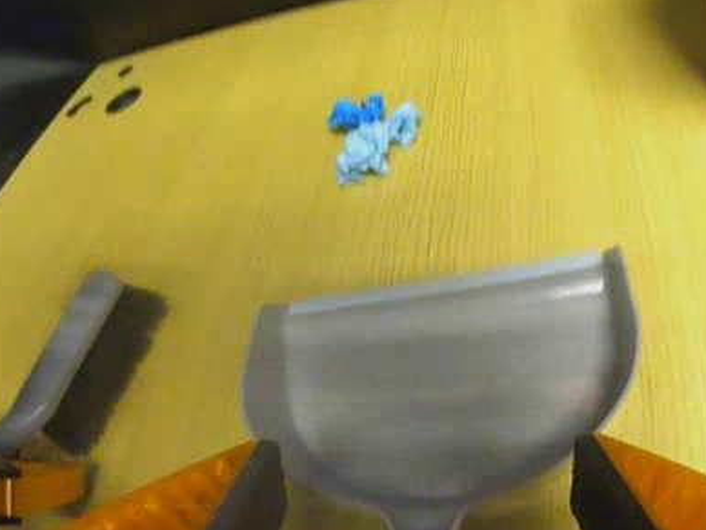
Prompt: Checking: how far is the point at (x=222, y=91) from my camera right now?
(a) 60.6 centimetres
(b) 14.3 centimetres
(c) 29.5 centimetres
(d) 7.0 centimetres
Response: a

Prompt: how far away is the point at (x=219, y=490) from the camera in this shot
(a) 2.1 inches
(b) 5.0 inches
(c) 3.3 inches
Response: b

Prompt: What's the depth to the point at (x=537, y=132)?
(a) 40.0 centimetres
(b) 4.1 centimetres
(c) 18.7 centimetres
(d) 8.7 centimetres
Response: a

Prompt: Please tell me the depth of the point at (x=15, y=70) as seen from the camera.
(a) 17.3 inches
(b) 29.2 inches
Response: b

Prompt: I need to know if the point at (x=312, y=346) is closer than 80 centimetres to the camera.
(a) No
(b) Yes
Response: b

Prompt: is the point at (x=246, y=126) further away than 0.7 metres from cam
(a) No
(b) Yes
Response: a

